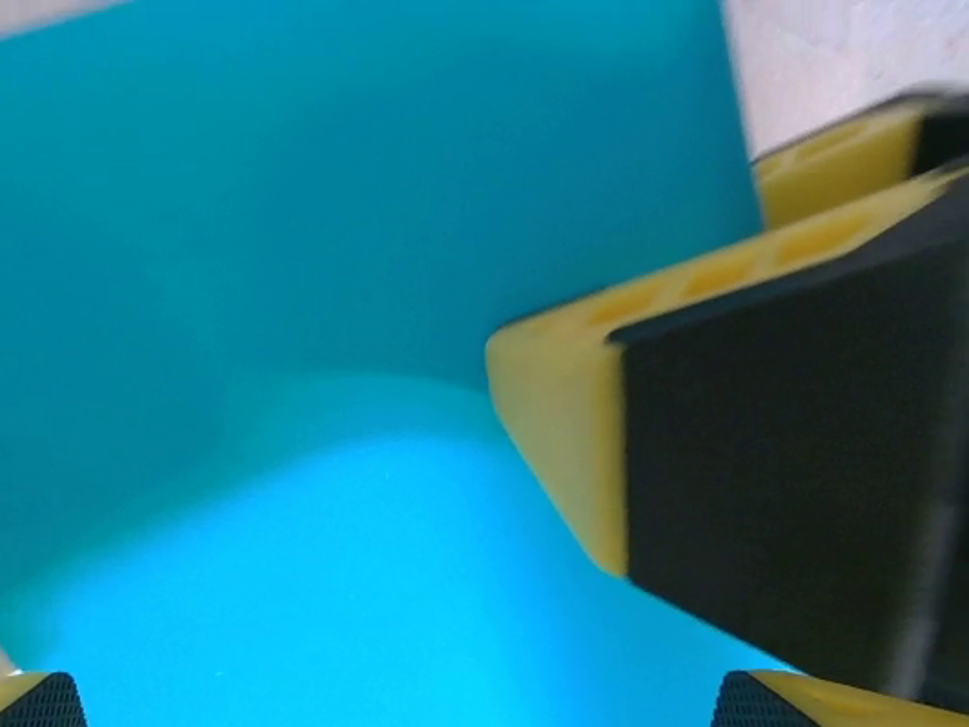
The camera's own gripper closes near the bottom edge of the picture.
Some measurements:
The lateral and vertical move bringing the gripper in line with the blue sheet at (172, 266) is 32 millimetres to the left and 49 millimetres up.
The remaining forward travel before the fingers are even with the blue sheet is 35 millimetres.
